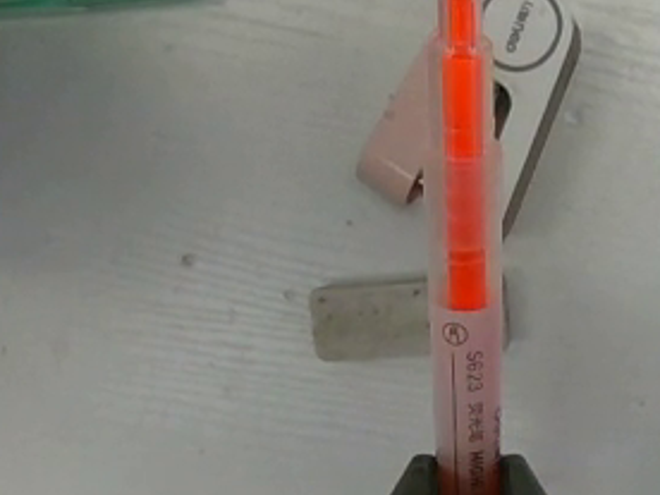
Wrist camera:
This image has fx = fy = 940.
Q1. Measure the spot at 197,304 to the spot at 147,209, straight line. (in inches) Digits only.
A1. 1.2

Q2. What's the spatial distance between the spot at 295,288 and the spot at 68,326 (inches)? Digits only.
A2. 2.9

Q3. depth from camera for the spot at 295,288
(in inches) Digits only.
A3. 10.9

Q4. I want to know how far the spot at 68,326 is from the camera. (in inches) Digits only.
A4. 11.8

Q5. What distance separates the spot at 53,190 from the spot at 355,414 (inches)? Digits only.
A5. 4.4

